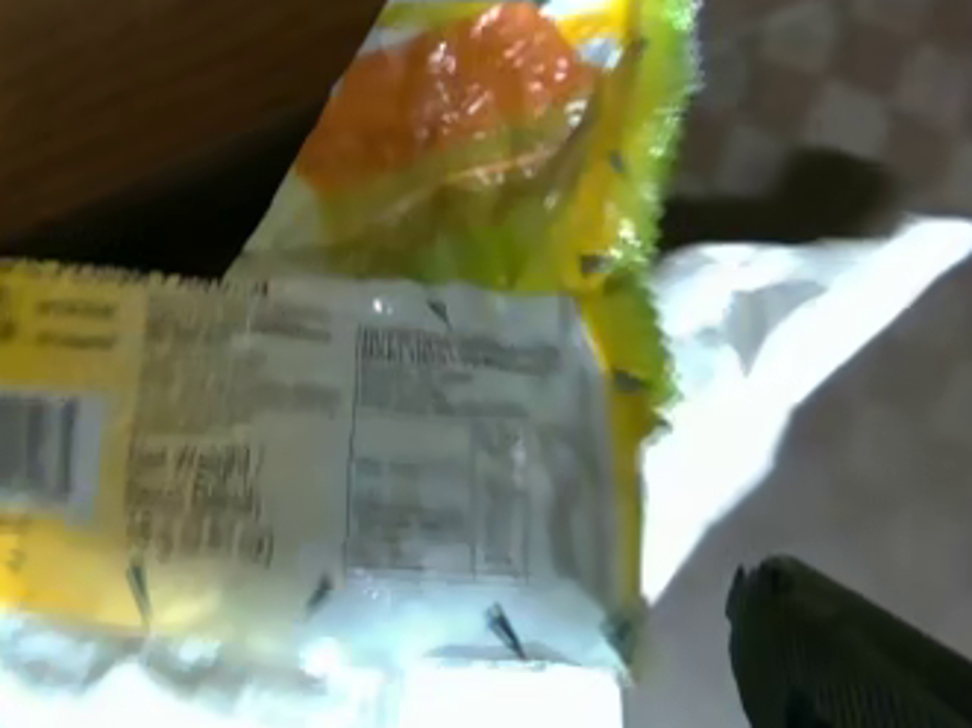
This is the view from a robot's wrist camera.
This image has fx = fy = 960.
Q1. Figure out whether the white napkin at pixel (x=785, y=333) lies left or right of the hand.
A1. The white napkin at pixel (x=785, y=333)? right.

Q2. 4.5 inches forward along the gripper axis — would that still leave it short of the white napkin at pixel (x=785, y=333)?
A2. no

